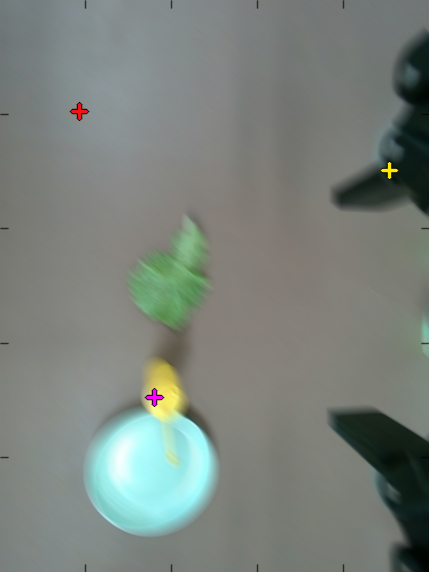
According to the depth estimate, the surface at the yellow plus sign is 11 centimetres from the camera.
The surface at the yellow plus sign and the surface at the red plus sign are 57 centimetres apart.
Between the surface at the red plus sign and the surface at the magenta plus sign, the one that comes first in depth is the surface at the magenta plus sign.
